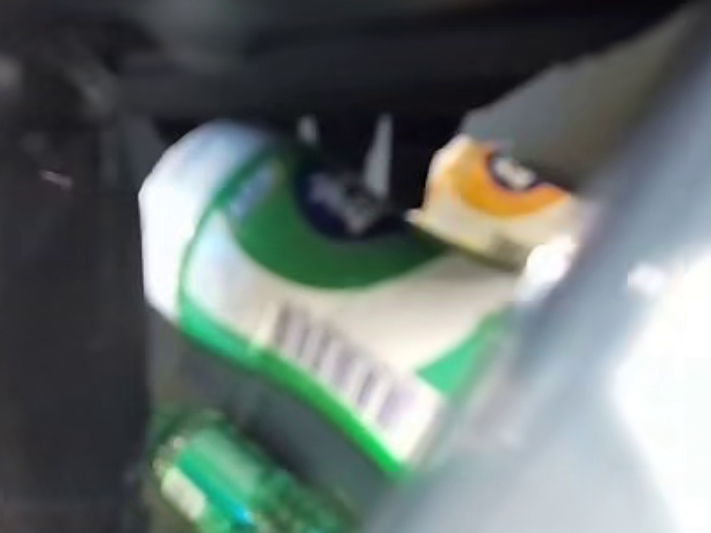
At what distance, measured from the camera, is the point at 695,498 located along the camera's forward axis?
62mm

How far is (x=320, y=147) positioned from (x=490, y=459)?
0.067 meters

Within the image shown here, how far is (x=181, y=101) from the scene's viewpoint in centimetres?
6.3

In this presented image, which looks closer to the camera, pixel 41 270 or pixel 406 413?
pixel 41 270

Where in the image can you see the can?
(497,197)

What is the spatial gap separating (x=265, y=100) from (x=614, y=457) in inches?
2.54

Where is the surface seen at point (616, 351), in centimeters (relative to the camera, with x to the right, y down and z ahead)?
(2.8, 0.9, 6.0)

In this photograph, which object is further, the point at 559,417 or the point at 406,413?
the point at 406,413

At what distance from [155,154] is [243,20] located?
57mm

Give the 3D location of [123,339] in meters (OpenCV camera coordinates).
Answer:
(-0.026, 0.008, 0.059)

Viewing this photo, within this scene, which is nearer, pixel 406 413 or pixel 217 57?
pixel 217 57

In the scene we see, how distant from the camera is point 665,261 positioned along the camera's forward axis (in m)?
0.058

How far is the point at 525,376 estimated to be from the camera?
66 millimetres

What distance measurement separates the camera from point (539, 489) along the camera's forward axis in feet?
0.216

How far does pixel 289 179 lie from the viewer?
0.106 meters

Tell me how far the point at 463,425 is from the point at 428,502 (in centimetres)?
1.1

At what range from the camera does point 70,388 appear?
5.6 cm

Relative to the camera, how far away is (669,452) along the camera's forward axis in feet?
0.207
